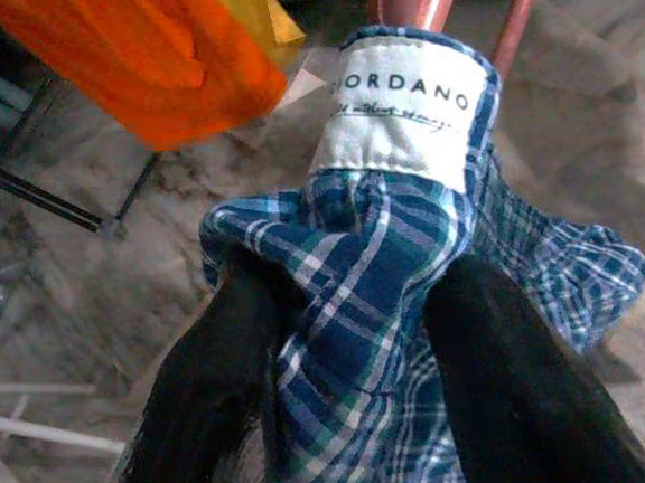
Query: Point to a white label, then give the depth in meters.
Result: (400, 115), 0.08 meters
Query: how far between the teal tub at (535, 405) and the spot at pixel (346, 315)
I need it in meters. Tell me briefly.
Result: No teal tub in view, so I can't say.
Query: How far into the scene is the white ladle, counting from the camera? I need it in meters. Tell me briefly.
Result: The camera can't see the white ladle from here.
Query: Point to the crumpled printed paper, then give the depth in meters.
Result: I can't find the crumpled printed paper in this picture.
